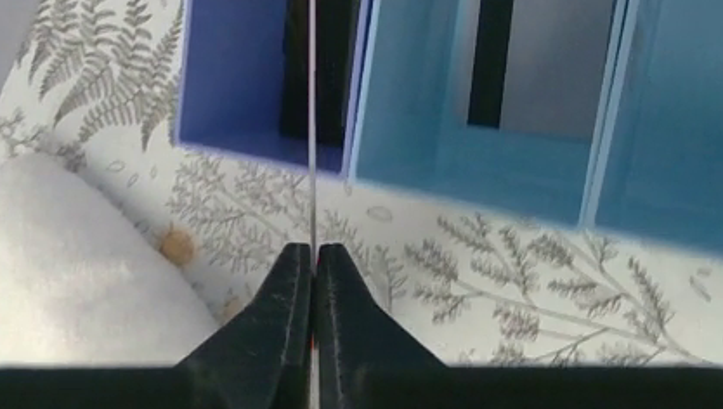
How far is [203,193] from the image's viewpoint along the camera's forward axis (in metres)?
0.358

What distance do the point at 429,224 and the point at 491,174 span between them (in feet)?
0.154

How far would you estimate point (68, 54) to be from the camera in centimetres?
39.0

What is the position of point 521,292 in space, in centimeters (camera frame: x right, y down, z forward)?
(6.1, 3.3, 29.2)

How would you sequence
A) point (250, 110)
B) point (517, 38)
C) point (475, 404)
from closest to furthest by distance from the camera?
point (475, 404), point (517, 38), point (250, 110)

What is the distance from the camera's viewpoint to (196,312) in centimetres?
33.3

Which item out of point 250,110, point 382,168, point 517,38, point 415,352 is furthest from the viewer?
point 250,110

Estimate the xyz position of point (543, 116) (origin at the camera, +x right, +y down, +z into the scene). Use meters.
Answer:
(0.066, -0.032, 0.274)

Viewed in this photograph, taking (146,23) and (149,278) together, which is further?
(146,23)

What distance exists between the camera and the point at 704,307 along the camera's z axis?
0.264 meters

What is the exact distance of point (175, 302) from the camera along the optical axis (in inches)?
13.11

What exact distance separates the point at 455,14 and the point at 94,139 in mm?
210

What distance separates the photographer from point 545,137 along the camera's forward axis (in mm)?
277

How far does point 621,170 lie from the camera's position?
239 mm

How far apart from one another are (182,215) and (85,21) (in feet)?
0.387

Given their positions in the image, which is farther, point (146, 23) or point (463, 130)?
point (146, 23)

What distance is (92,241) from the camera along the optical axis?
0.349 meters

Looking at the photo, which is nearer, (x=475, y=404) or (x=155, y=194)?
(x=475, y=404)

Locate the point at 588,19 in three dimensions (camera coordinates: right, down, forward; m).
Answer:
(0.080, -0.065, 0.263)

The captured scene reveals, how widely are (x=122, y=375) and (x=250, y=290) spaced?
322mm

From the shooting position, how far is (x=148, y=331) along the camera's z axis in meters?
0.319

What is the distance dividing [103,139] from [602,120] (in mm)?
272
